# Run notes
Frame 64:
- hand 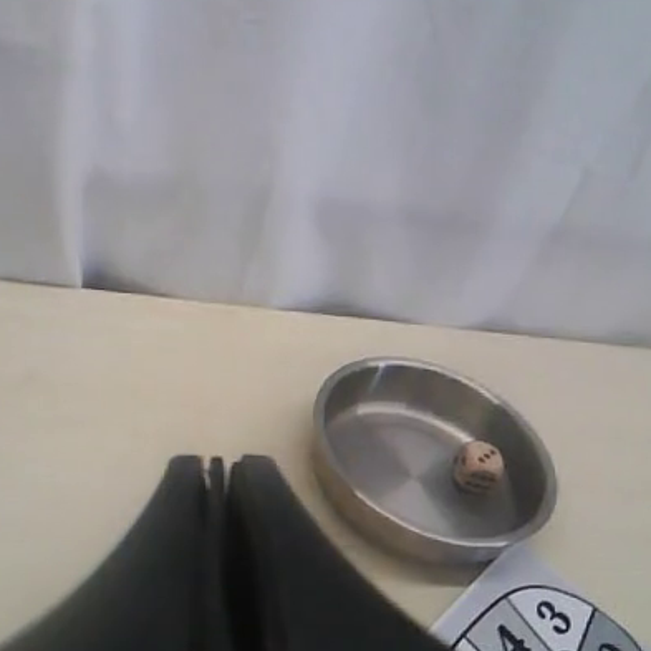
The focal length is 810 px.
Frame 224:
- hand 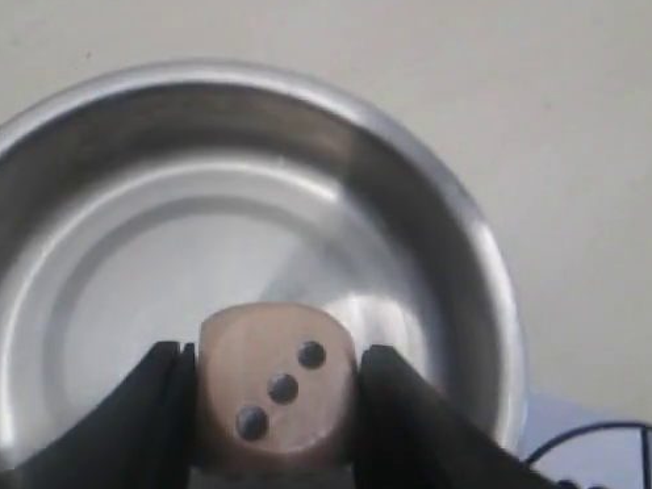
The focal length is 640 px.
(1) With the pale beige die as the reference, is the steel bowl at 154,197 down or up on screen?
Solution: Up
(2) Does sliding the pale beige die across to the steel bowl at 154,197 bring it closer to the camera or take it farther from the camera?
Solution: Farther
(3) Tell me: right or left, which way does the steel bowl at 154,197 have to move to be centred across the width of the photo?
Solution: Right
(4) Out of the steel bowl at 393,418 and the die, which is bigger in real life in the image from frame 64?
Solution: The steel bowl
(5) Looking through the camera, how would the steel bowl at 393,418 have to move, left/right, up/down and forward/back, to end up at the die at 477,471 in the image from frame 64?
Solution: Right: 5.0 cm; down: 3.3 cm; back: 5.9 cm
